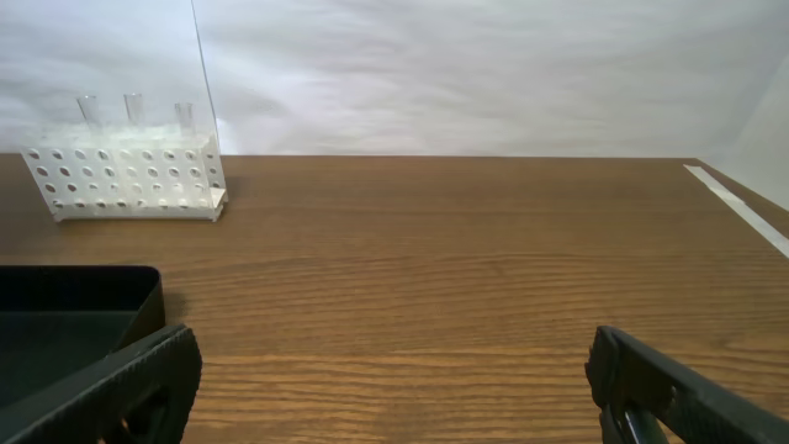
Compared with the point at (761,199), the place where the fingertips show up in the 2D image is lower.
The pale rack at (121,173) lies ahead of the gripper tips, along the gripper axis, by 30 centimetres.
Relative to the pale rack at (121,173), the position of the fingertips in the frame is lower.
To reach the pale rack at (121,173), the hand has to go left.
